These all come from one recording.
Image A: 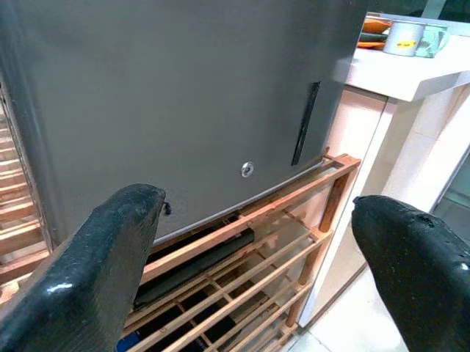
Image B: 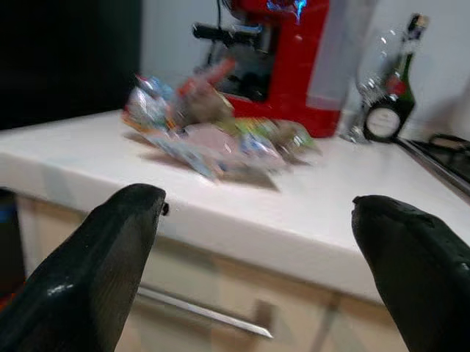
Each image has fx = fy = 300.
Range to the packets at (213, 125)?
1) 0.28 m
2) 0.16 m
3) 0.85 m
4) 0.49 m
1
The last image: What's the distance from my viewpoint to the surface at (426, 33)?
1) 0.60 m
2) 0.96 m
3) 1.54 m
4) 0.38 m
1
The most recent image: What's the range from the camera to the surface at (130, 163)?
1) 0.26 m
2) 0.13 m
1
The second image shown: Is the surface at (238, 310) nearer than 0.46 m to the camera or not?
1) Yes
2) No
1
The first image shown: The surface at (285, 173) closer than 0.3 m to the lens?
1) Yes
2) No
2
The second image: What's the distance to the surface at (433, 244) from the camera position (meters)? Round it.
0.07 m
